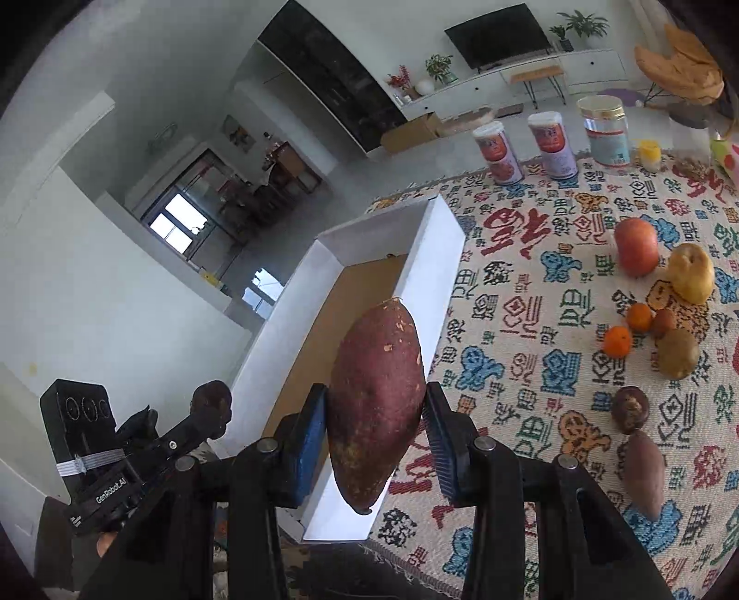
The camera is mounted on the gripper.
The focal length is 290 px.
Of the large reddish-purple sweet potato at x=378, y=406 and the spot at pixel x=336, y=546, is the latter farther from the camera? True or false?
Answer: True
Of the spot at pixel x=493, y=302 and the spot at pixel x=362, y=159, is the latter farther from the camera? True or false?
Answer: True
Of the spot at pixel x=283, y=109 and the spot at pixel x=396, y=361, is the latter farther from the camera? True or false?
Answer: False
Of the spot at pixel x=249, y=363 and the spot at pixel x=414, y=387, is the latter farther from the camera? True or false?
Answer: False
